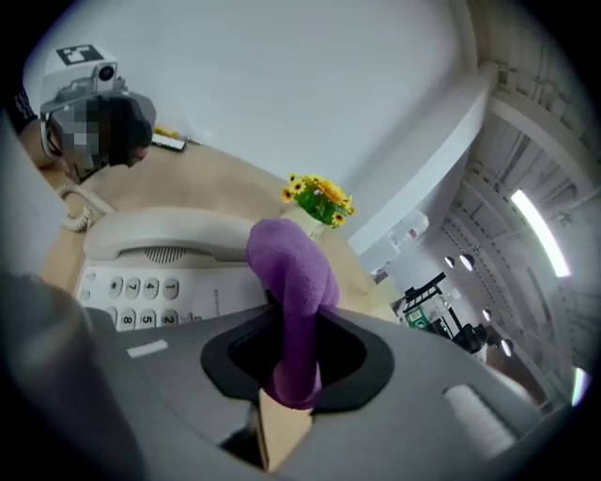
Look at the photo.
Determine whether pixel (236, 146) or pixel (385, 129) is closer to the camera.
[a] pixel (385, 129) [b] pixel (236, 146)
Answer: [b]
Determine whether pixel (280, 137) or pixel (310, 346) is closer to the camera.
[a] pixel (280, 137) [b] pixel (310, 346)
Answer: [b]
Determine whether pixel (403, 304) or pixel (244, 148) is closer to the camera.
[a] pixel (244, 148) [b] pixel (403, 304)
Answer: [a]
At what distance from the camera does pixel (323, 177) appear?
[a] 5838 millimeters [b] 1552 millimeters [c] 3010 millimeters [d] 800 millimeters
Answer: [d]
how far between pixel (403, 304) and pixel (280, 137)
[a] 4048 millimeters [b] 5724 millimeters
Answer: [a]
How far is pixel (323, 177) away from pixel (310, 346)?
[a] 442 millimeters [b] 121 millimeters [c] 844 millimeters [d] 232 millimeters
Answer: [c]
